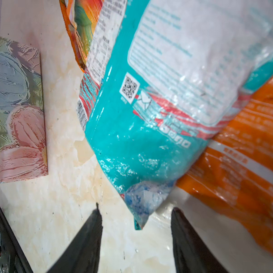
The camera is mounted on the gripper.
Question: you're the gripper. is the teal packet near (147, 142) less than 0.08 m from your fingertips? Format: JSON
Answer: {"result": true}

